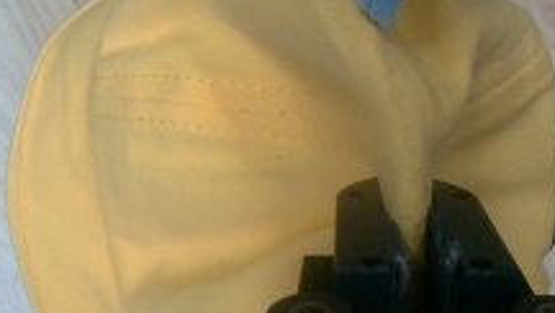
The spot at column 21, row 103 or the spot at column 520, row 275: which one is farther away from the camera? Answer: The spot at column 21, row 103 lies farther out.
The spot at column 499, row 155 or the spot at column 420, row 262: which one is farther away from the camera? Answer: The spot at column 499, row 155 lies farther out.
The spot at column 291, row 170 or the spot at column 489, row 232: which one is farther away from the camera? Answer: The spot at column 291, row 170 lies farther out.
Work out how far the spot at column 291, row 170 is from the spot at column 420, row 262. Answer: 0.044 metres or so.
